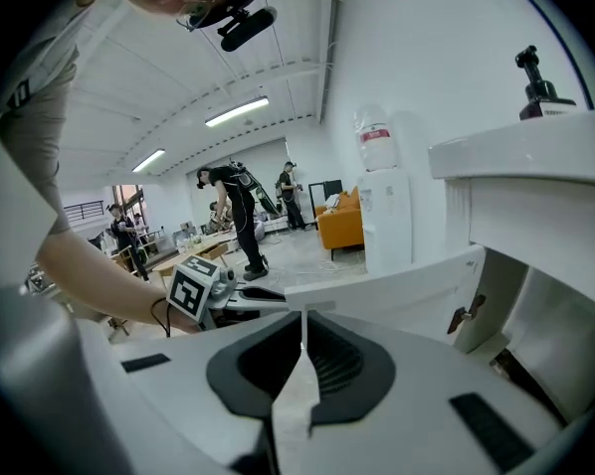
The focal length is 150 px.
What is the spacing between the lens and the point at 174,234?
4.17 metres

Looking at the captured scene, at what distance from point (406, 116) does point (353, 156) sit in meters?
1.27

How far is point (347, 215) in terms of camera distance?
151.0 cm

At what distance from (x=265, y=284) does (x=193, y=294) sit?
144.4 cm

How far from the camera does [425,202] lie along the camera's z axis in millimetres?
727

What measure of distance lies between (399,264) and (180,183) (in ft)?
18.64

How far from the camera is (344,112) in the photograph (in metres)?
1.65

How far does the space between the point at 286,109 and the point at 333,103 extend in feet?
4.15

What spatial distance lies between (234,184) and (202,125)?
2.46 meters

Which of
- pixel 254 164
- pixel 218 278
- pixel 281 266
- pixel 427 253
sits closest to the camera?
pixel 218 278

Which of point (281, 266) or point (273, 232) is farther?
point (273, 232)

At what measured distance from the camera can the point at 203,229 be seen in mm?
4313

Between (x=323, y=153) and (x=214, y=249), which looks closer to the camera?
(x=214, y=249)

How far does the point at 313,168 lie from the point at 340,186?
0.90 m

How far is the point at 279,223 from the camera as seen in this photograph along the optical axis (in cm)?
391.4

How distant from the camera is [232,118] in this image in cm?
257.4

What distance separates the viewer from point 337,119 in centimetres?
202.7

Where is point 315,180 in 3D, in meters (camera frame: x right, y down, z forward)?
(0.435, -1.378, 3.476)

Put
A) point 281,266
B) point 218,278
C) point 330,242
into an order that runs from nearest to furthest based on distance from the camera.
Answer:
point 218,278
point 330,242
point 281,266

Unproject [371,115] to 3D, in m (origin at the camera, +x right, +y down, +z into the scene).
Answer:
(0.473, -0.801, 0.763)

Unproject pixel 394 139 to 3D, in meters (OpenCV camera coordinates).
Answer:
(0.662, -0.685, 0.822)

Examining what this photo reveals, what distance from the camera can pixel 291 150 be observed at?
342.0cm
